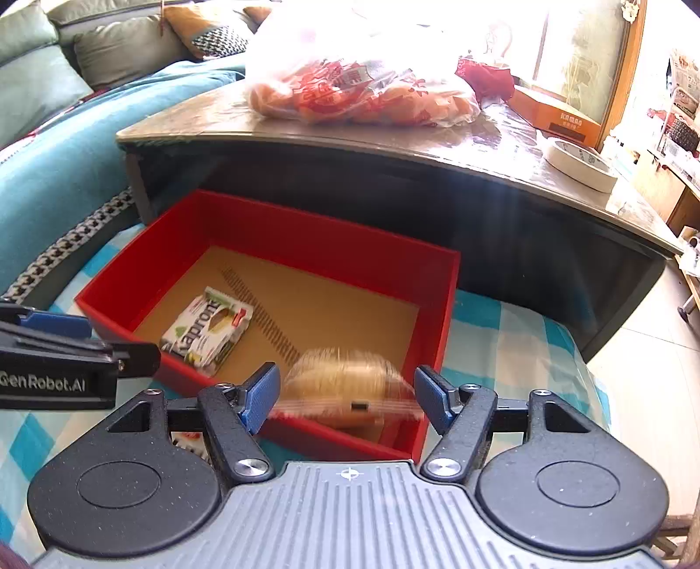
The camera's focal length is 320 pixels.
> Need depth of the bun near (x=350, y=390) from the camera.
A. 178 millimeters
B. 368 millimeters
A
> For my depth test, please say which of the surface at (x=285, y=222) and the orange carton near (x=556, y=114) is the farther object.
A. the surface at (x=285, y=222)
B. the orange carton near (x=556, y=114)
B
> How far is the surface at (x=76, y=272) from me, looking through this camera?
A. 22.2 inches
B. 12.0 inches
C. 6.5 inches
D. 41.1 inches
B
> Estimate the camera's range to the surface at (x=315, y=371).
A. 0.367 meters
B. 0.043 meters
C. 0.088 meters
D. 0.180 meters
D
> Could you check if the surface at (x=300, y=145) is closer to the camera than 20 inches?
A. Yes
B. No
A
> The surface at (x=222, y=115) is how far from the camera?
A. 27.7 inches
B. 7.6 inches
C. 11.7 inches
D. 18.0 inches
C
